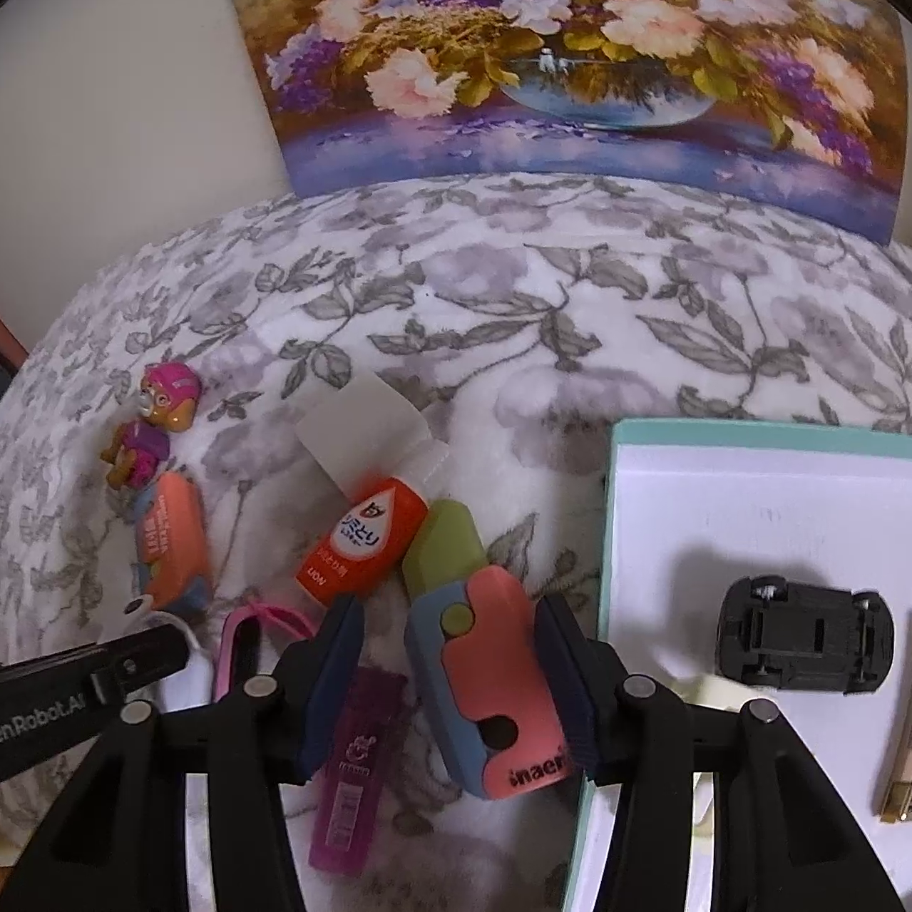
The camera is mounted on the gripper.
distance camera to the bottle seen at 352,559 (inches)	5.7
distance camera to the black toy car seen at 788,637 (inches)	3.7
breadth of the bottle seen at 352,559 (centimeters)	2.4
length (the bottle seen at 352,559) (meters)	0.069
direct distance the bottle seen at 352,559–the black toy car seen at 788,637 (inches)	5.6
